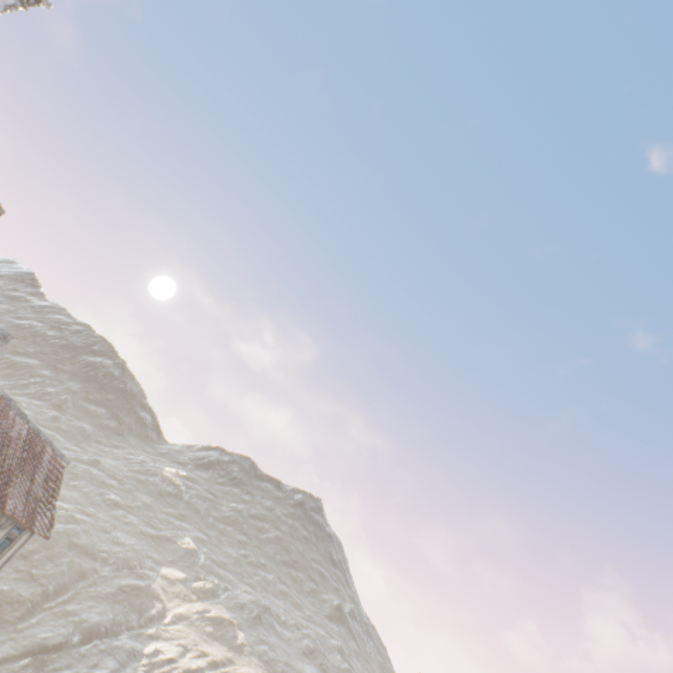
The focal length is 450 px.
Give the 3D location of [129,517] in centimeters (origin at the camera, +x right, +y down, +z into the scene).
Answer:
(-3111, 2671, 7308)

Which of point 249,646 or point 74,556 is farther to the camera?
point 249,646

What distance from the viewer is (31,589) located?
44.4 m

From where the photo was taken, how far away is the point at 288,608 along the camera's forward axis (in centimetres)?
8037

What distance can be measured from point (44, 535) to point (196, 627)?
4004 centimetres

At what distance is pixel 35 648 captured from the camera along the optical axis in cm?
3905

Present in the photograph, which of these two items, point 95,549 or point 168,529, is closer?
point 95,549

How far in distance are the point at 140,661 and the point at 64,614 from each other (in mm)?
7942

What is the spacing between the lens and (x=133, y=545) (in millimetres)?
64758

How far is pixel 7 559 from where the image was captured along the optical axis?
872 inches

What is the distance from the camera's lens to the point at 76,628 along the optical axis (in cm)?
4333

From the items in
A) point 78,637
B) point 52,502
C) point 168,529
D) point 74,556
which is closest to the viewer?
point 52,502

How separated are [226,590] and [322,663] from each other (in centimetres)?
1669

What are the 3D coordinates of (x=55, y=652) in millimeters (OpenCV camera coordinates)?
(-22383, 25018, 40113)

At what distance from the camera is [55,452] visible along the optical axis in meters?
24.5

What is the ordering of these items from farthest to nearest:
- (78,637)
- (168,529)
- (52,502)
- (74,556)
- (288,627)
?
(168,529)
(288,627)
(74,556)
(78,637)
(52,502)

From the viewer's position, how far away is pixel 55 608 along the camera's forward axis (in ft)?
145

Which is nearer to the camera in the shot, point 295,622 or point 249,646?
point 249,646

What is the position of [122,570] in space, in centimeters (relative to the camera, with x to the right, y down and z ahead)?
(-2488, 2692, 5717)

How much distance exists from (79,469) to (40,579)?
3431cm

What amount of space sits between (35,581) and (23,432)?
33395mm

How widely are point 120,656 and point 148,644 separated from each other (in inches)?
172

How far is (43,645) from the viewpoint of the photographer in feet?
130
